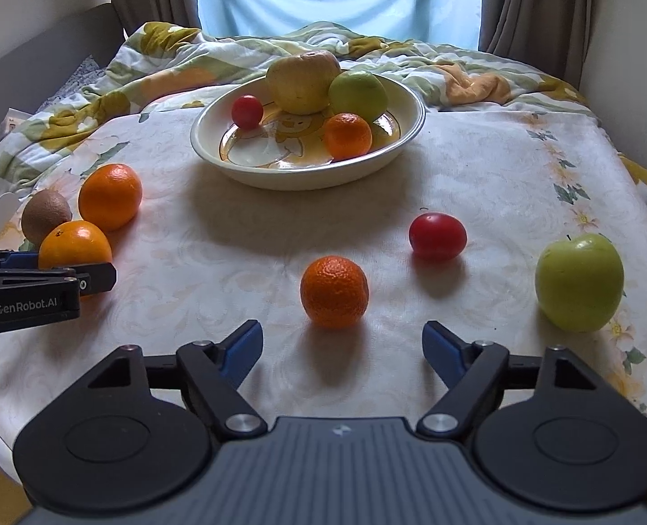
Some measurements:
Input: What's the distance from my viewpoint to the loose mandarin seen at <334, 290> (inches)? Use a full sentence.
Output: The range from the camera to the loose mandarin seen at <334, 290> is 5.9 in.
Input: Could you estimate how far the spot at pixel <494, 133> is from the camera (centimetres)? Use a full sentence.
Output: Measured from the camera, the spot at pixel <494, 133> is 27.3 cm away.
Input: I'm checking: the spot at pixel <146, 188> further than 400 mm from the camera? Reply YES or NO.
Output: NO
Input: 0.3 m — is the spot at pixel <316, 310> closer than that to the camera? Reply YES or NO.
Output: YES
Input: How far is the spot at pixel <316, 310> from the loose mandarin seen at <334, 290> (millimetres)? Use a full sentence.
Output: The real-world distance between the spot at pixel <316, 310> and the loose mandarin seen at <334, 290> is approximately 13 mm.
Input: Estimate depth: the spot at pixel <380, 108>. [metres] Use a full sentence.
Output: The depth of the spot at pixel <380, 108> is 0.253 m.
